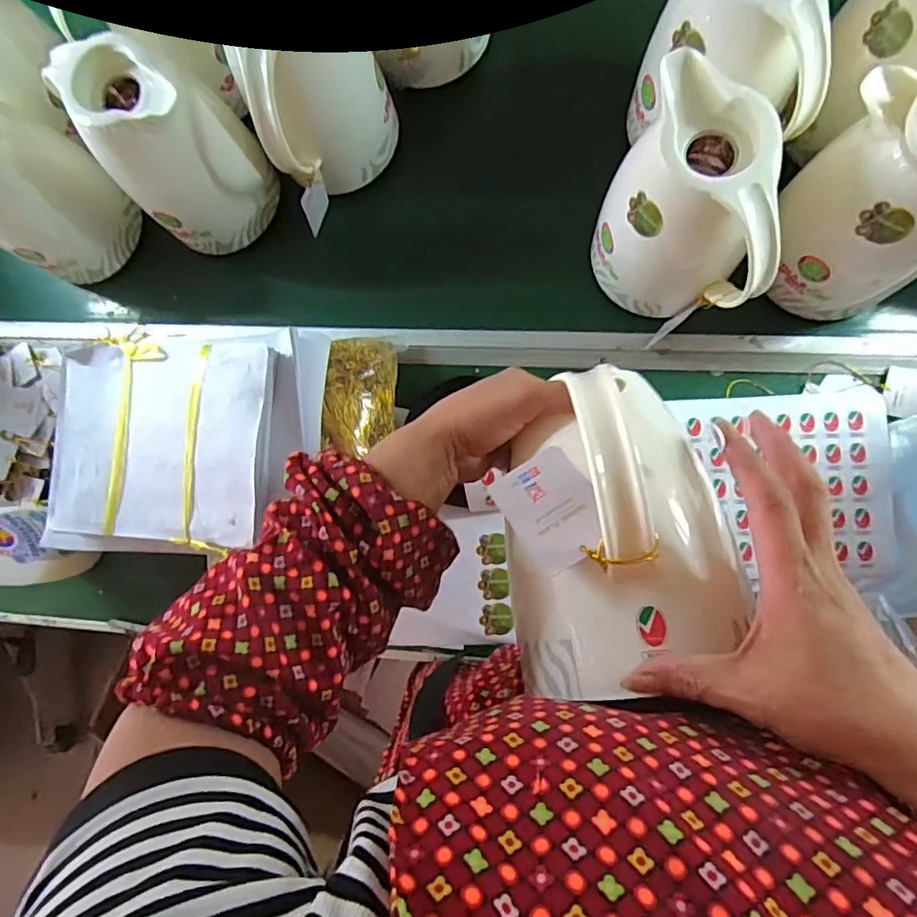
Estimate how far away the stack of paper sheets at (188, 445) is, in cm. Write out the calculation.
Endpoints: (54, 444), (301, 444)
Actual size ≈ 23.3 cm
Size in pixels = 301 − 54 = 247 px
Focal length ≈ 550 px
Distance from the camera = focal length × actual size / size in pixels = 550 × 23.3 / 247 = 51.9 cm
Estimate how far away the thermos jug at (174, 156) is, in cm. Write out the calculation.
Endpoints: (62, 43), (258, 238)
Actual size ≈ 27.7 cm
Size in pixels = √((258 − 62)² + (238 − 43)²) = 276 px
Distance from the camera = focal length × actual size / size in pixels = 550 × 27.7 / 276 = 55.2 cm
